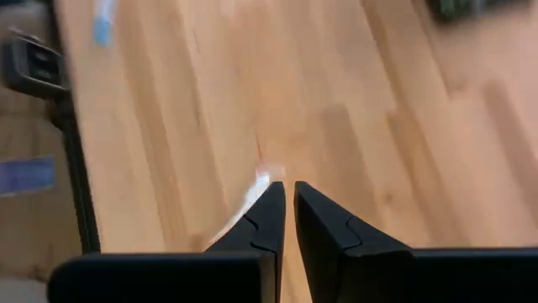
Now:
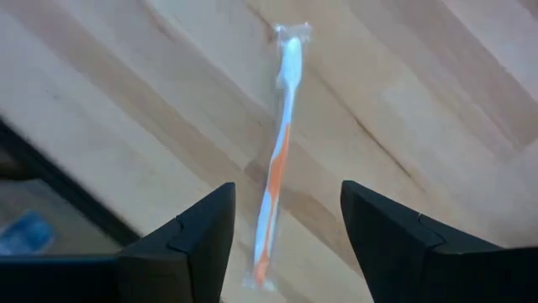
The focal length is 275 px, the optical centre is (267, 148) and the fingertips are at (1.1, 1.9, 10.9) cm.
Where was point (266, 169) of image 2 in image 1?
[203, 246]
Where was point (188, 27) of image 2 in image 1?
[214, 127]
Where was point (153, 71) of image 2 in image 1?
[177, 139]
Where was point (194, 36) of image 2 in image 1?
[214, 134]
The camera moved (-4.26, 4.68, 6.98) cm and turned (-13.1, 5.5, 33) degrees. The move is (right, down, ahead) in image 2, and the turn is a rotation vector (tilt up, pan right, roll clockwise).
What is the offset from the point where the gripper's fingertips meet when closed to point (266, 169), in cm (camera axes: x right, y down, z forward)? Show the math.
In image 1: (203, 246)
Lens distortion: small
Corrected for the turn = (203, 246) rotated by (13.1, -5.5, -33) degrees = (225, 208)
Shift in x = 225 - 266 = -41 px
Pixels from centre = 225 - 267 = -42 px
Depth = (focal length × move right - pixels from centre × move ahead) / shift = (275 × (-4.26) - (-42) × 6.98) / (-41) = (-1171.5 - (-293.16)) / (-41) = -878.34 / (-41) = 21.4 cm
Right of the camera = (x - centre x) × depth / focal length = (266 - 267) × 21.4 / 275 = -0.1 cm
Down from the camera = (y - centre y) × depth / focal length = (169 - 148) × 21.4 / 275 = 1.6 cm
From the fingertips = (right, down, depth) - fingertips = (-0.1, 1.6, 21.4) - (1.1, 1.9, 10.9) = (-1.2, -0.3, 10.5) cm
Would closing now pinch that exact spot? no
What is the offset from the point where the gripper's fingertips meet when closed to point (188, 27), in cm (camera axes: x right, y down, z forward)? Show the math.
In image 1: (214, 127)
Lens distortion: small
Corrected for the turn = (214, 127) rotated by (13.1, -5.5, -33) degrees = (164, 106)
Shift in y = 106 - 27 = 79 px
Pixels from centre = 106 - 148 = -42 px
Depth = (focal length × move down - pixels from centre × move ahead) / shift = (275 × 4.68 - (-42) × 6.98) / 79 = (1287 - (-293.16)) / 79 = 1580.16 / 79 = 20.0 cm
Right of the camera = (x - centre x) × depth / focal length = (188 - 267) × 20.0 / 275 = -5.7 cm
Down from the camera = (y - centre y) × depth / focal length = (27 - 148) × 20.0 / 275 = -8.8 cm
From the fingertips = (right, down, depth) - fingertips = (-5.7, -8.8, 20.0) - (1.1, 1.9, 10.9) = (-6.8, -10.7, 9.1) cm
Would closing now pinch that exact spot? no
